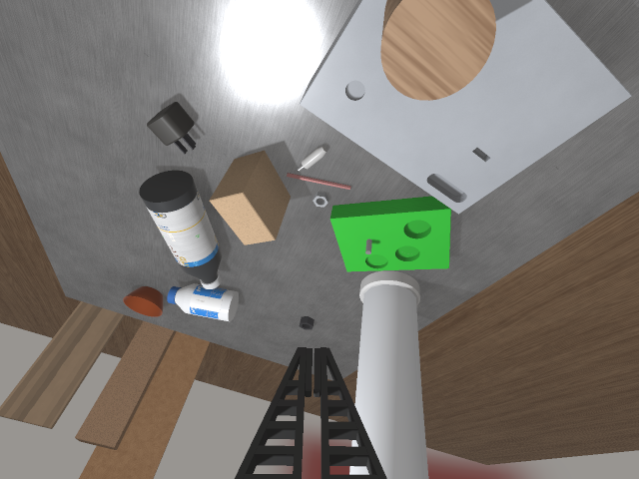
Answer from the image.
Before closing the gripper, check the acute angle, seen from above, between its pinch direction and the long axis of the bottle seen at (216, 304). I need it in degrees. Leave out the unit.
4
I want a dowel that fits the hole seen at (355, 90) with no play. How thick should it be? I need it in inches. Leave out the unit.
0.6
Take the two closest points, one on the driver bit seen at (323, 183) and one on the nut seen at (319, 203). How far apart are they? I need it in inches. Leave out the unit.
0.5
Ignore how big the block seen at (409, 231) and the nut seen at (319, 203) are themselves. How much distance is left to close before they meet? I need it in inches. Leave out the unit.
0.4
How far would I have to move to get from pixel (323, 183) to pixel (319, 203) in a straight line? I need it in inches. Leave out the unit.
1.2
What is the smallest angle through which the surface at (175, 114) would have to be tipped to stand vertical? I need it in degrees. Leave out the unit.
2
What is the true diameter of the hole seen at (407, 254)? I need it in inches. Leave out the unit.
1.2
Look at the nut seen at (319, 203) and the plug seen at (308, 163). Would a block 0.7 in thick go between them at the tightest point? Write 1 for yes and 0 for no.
1
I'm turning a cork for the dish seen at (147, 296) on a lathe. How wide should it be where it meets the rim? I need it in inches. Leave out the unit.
2.8
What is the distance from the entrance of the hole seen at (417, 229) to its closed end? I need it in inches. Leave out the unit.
0.4
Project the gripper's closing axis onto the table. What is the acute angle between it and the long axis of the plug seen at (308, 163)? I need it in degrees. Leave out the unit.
46
